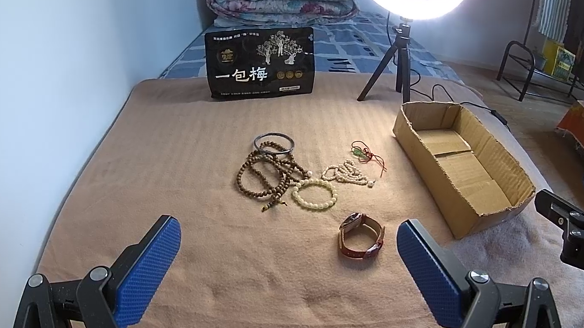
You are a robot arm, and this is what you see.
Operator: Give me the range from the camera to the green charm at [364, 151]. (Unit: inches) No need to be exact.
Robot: 17
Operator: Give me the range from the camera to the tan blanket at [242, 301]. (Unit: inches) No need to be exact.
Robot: 10
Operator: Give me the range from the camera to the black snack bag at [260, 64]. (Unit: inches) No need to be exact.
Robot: 21
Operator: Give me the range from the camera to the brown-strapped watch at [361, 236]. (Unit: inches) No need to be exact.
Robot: 12
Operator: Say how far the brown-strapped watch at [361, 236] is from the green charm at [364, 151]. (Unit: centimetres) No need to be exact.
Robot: 17
